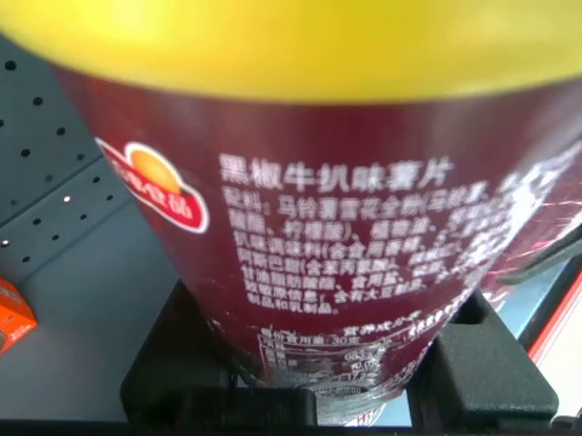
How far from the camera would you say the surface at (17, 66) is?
208 mm
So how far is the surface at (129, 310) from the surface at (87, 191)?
93 mm
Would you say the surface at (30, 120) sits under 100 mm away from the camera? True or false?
False
